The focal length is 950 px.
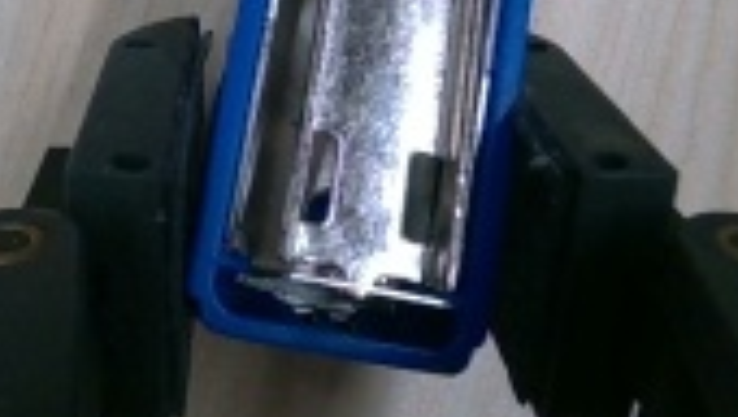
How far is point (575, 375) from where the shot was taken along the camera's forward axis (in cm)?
8.3

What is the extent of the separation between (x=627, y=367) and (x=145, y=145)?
44 millimetres

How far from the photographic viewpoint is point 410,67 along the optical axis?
0.086 metres

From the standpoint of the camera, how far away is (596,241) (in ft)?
0.253

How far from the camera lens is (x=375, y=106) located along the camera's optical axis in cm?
8.5

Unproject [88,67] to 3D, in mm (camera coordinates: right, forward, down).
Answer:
(-34, 110, -17)

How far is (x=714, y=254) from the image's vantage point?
7.4 centimetres

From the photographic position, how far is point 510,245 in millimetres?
86

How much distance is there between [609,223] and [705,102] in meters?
0.061

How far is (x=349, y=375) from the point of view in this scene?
120mm

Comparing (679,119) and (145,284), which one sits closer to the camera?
(145,284)

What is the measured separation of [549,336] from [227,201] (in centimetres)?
2.9

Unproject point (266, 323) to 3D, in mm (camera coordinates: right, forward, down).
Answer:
(-9, 82, 10)

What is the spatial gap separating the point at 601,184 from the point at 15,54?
0.070 metres

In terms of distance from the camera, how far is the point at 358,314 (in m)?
0.085

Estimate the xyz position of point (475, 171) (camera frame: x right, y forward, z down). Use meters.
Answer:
(0.009, 0.086, -0.003)

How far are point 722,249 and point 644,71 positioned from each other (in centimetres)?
5.9

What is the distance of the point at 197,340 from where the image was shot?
11.5 cm

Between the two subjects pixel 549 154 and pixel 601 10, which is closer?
pixel 549 154

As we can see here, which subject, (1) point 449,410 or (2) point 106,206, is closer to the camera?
(2) point 106,206

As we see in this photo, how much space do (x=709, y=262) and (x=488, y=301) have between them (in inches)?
0.79
